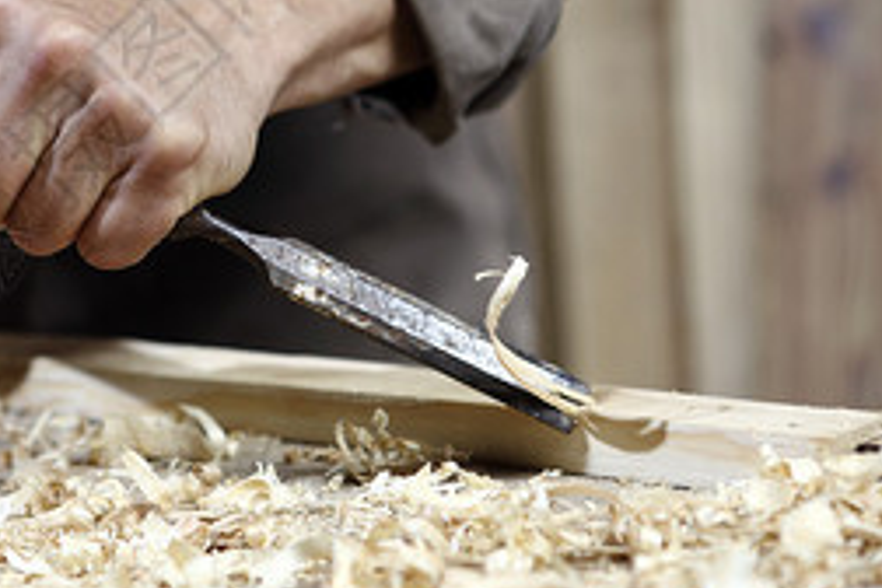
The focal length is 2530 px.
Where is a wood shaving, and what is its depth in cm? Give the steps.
Location: (516, 358)
Edge pixels: (488, 271), (575, 418)
Apparent size = √((575 − 488)² + (418 − 271)²) = 171 px
Actual size ≈ 5.9 cm
Distance from the camera = focal length × actual size ÷ apparent size = 2530 × 5.9 ÷ 171 = 87.3 cm
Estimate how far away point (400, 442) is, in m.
0.900
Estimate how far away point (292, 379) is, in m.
0.944
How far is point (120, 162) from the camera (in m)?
0.862
